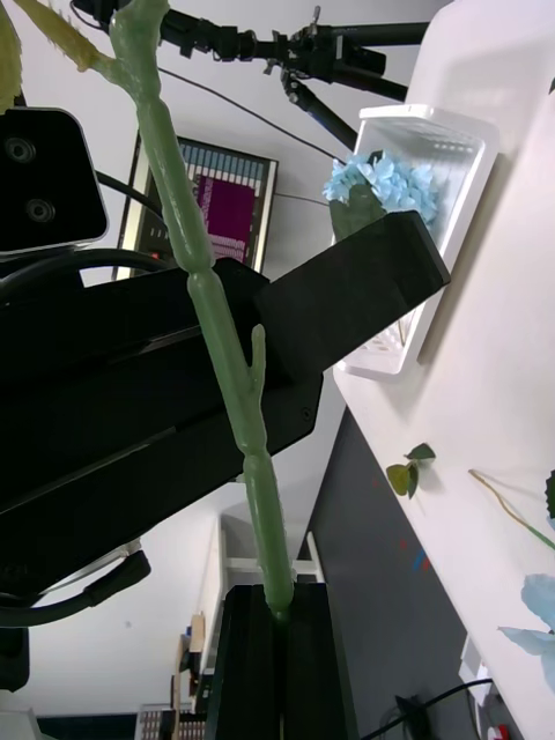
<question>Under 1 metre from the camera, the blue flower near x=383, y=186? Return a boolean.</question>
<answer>true</answer>
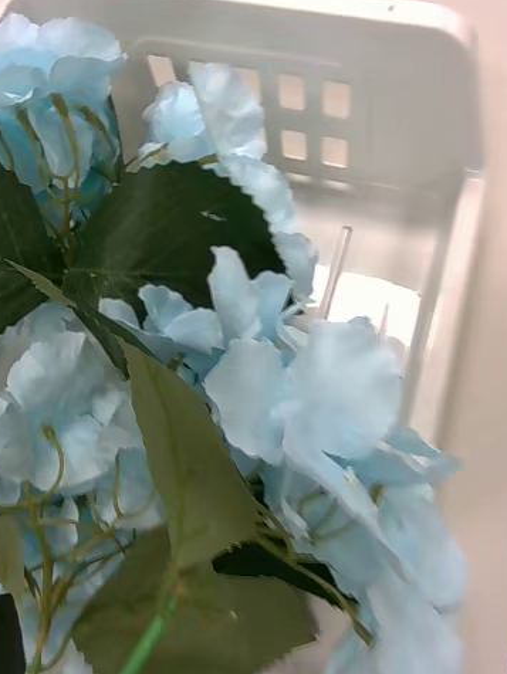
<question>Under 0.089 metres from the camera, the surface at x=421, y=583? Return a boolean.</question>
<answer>false</answer>
